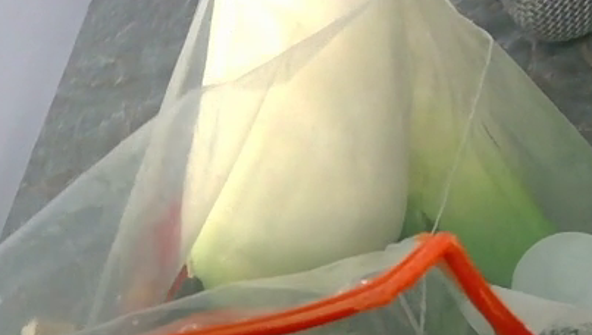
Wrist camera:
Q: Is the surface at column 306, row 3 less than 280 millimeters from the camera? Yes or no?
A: Yes.
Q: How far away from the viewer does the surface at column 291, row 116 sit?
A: About 132 millimeters.
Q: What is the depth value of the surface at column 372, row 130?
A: About 138 millimeters.
